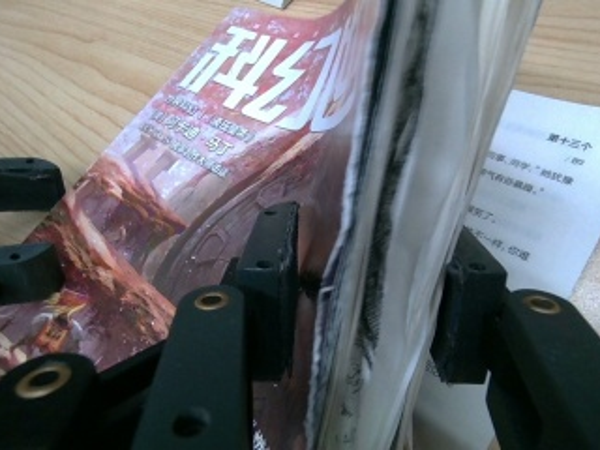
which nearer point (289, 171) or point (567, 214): point (567, 214)
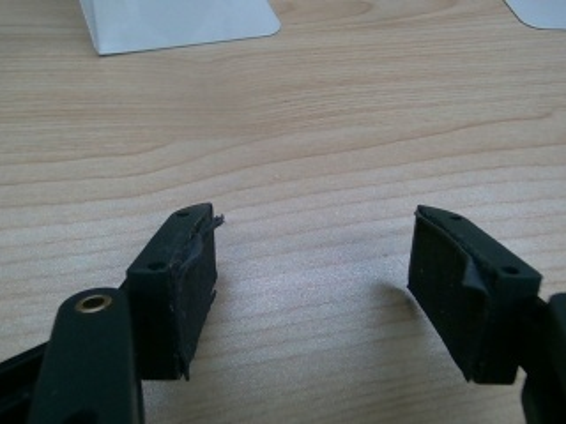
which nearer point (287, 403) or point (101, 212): point (287, 403)
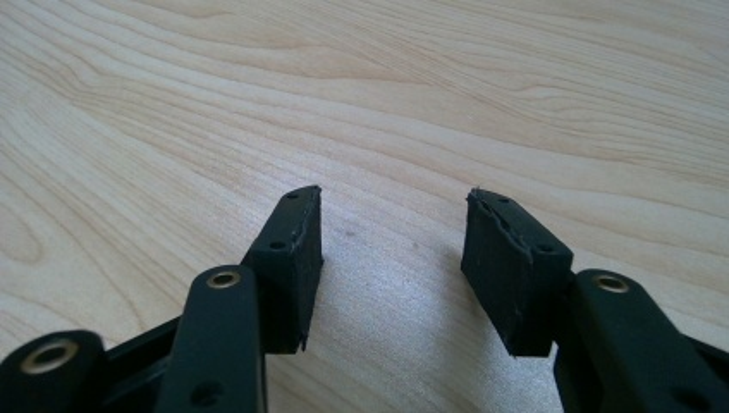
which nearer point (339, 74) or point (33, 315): point (33, 315)
